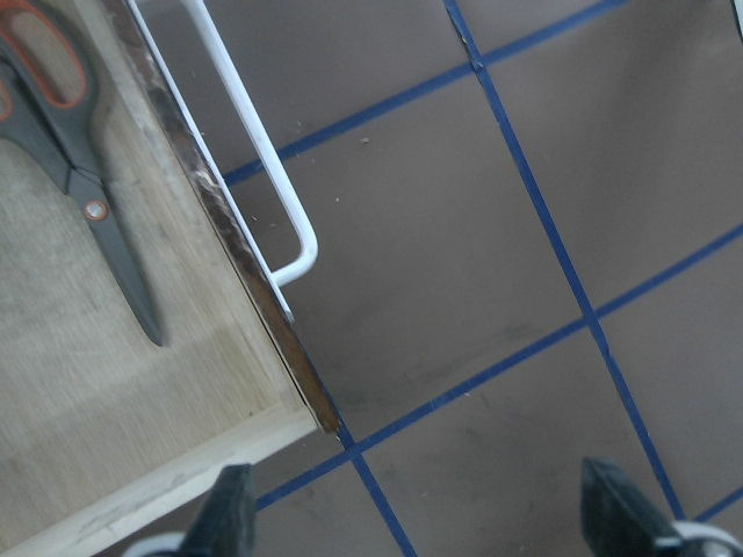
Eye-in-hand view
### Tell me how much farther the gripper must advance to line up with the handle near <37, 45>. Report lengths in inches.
About 6.8 inches

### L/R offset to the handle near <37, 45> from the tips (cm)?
Left: 21.2 centimeters

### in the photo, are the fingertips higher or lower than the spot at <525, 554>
Higher

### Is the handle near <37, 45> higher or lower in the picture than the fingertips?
Higher

